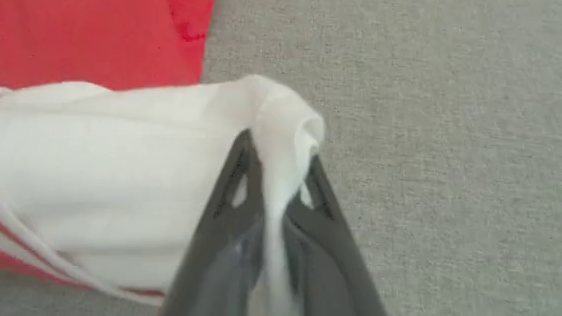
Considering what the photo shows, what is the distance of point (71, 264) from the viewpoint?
124 mm

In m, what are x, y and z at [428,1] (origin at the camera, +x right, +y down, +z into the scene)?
(0.084, -0.089, 0.276)

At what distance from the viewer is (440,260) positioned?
19.5 cm

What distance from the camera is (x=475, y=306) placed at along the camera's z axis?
18.8 cm

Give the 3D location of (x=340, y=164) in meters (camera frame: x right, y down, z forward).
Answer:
(0.025, 0.002, 0.211)

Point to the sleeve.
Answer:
[113,177]

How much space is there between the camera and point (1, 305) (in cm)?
16.8

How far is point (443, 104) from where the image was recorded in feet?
0.769

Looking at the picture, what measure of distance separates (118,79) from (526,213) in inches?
7.03

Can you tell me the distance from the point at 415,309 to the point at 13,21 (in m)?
0.219

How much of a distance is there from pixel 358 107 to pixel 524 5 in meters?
0.135

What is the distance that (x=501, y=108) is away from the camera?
23.7cm

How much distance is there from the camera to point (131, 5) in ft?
0.755

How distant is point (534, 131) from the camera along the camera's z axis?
0.760 ft

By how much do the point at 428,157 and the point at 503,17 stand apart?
11.4cm
